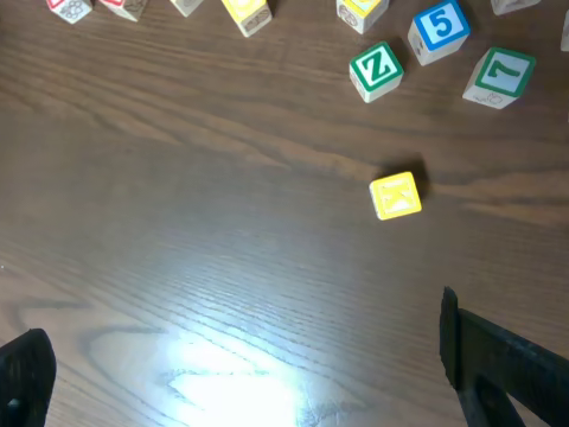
Q1. How wide does the block seen at (x=497, y=83) measure (cm)? Round it. Use a full sentence.
A1. To grasp the block seen at (x=497, y=83), the gripper must open about 3 cm.

Q2. how far the cube seen at (x=376, y=71) from the block seen at (x=497, y=83)
[cm] Round it. Use a full sentence.
A2. Going straight from the cube seen at (x=376, y=71) to the block seen at (x=497, y=83) covers 8 cm.

